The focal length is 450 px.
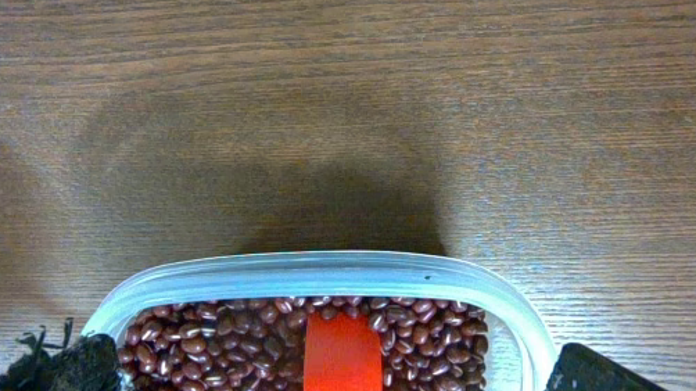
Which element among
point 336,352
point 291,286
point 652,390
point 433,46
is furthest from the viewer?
point 433,46

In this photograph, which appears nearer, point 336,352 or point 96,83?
point 336,352

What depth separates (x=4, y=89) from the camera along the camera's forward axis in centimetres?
20.6

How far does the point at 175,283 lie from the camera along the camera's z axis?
0.142 meters

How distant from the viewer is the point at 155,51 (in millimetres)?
200

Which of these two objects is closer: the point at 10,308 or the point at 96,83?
the point at 96,83

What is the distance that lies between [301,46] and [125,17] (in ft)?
0.262

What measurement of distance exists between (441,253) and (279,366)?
9.0 cm

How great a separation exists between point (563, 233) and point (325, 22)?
0.143m

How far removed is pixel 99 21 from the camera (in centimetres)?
19.8

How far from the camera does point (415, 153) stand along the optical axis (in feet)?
0.668

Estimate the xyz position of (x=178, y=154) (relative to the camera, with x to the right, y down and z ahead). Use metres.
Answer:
(-0.079, -0.019, 0.208)

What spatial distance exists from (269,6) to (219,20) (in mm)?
23

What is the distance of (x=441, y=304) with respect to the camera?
17.2cm

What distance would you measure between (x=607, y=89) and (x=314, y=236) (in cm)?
14.5

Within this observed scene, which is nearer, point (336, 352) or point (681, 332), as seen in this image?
point (336, 352)

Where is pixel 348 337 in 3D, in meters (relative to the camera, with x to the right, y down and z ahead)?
(0.000, 0.052, 0.166)

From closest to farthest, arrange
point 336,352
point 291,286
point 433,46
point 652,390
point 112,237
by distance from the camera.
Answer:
point 652,390 → point 291,286 → point 336,352 → point 433,46 → point 112,237

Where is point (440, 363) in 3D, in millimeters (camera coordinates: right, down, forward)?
(36, 66, 176)

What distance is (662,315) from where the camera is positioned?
213mm

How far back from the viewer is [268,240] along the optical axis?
0.214 m

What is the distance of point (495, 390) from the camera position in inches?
8.77

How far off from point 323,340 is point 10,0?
0.667 ft
